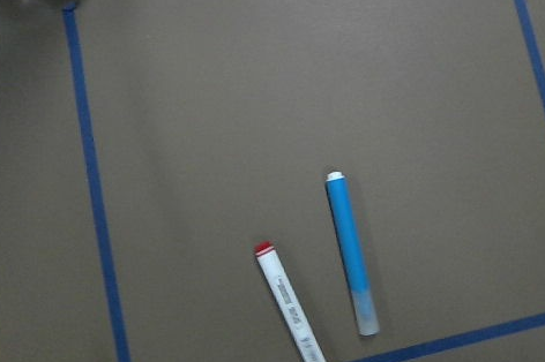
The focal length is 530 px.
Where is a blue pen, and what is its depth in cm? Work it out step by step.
Location: (367, 322)
Edges: (333, 172), (370, 335)
Span in the image = sqrt((370 - 333)^2 + (335 - 172)^2) = 167 px
Actual span: about 13.8 cm
Distance = focal length * actual span / span in the image = 530 * 13.8 / 167 = 43.8 cm
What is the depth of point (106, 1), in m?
0.47
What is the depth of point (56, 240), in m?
0.44
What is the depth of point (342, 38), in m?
0.47
